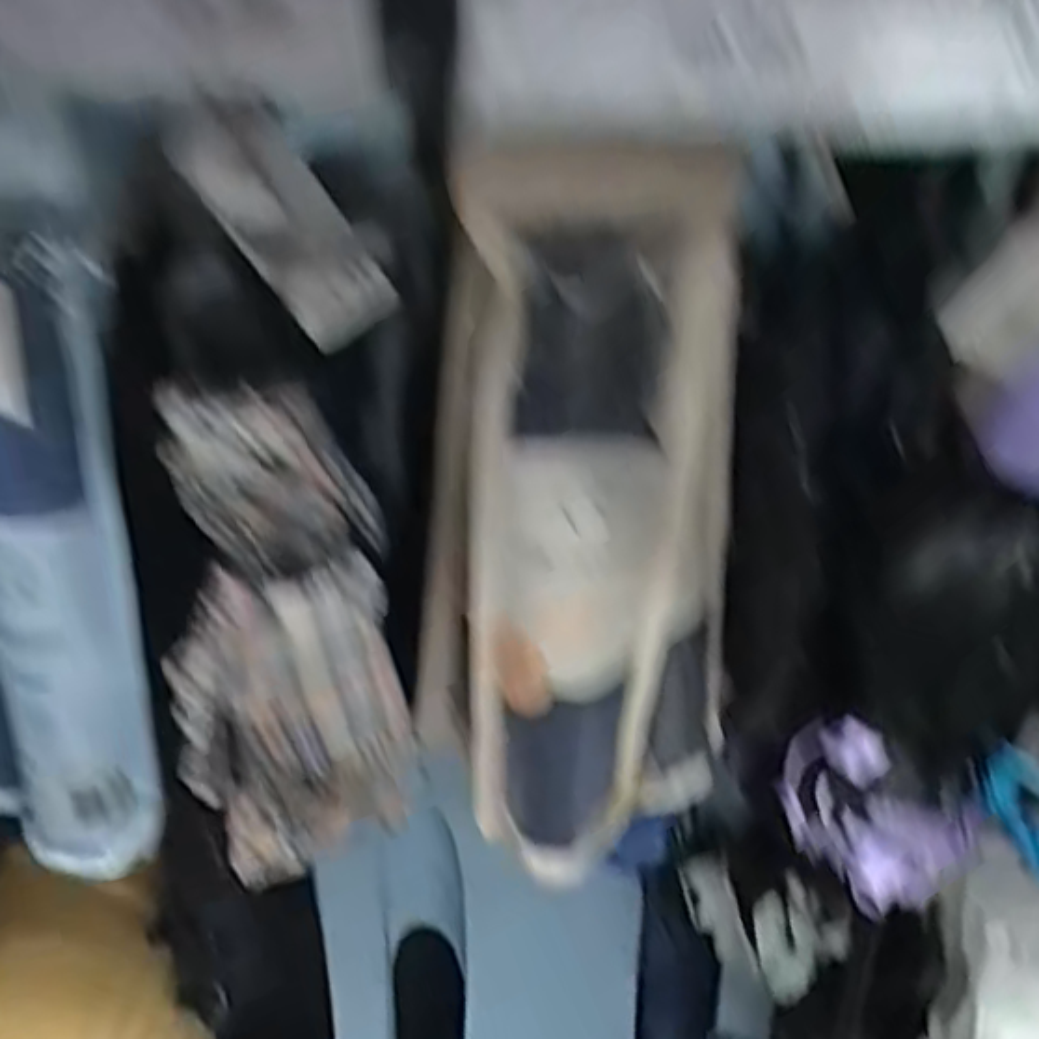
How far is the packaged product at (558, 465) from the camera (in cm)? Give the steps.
Opposite edges: (601, 138), (562, 888)
Real size ≈ 31.2 cm
Size in pixels = √((601 − 562)² + (888 − 138)²) = 751 px
Focal length ≈ 1090 px
Depth = focal length × real size ÷ size in pixels = 1090 × 31.2 ÷ 751 = 45.3 cm
